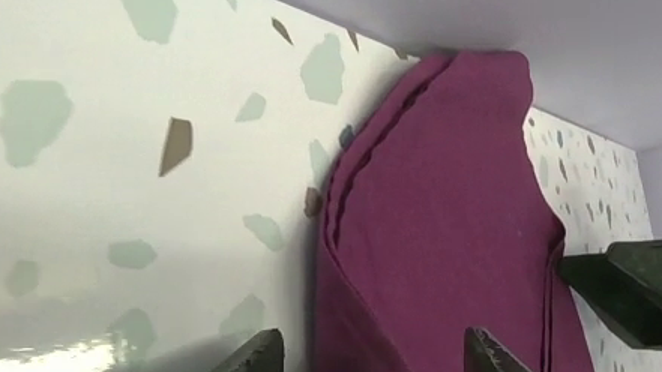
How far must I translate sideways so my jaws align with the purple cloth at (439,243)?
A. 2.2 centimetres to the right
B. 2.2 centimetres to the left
A. 2.2 centimetres to the right
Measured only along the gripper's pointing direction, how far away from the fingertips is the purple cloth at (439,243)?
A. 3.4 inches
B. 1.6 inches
A. 3.4 inches
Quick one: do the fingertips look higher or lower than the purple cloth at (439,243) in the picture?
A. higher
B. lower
B. lower
